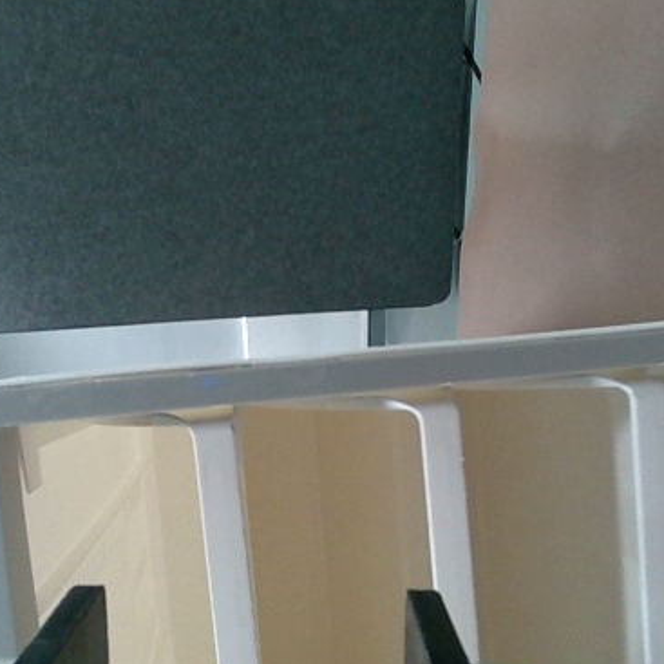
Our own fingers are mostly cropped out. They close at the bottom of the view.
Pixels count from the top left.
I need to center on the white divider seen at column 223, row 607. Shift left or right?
left

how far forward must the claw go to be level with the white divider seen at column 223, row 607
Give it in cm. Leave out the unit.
3.9

